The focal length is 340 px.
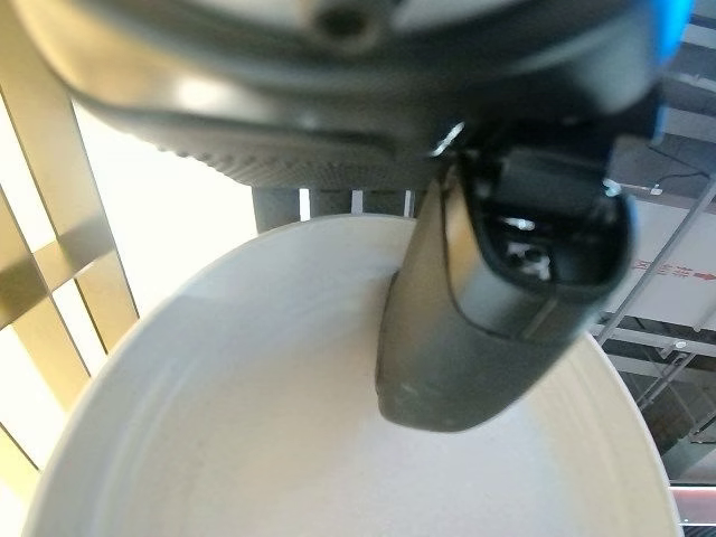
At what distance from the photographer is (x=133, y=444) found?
9.4cm

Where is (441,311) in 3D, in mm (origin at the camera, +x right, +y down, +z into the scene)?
(12, 5, 62)

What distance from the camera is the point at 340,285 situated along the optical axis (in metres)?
0.109

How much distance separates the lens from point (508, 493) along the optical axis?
12.6cm

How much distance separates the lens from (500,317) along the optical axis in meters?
0.057

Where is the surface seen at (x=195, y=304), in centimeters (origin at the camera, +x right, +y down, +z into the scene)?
(-5.1, 0.6, 9.8)

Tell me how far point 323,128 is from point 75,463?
0.309ft

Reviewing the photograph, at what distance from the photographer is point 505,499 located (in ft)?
0.411

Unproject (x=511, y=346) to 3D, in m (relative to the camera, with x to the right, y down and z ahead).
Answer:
(0.025, 0.011, 0.062)

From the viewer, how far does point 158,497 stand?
93 mm

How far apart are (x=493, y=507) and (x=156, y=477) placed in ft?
0.366

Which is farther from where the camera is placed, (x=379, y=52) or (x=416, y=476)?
(x=416, y=476)

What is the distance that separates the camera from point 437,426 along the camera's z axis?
0.099 m

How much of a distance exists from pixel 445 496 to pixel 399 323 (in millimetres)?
78

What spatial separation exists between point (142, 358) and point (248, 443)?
4.6 cm

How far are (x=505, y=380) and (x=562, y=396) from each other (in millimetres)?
69

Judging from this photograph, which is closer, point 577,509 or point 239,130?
point 239,130

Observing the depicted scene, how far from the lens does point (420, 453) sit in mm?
122

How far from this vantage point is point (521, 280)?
5.2 centimetres

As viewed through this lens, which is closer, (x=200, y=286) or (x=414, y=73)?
(x=414, y=73)

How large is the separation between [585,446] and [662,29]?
128 mm
